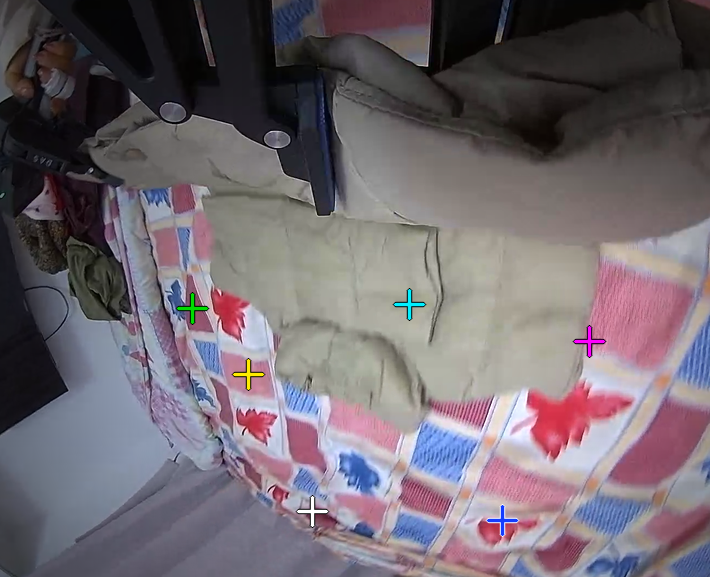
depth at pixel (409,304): 36 centimeters.
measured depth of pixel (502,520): 41 centimeters.
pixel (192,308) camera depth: 69 centimeters.
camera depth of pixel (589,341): 28 centimeters.
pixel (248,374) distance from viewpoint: 67 centimeters.
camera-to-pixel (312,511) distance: 76 centimeters.
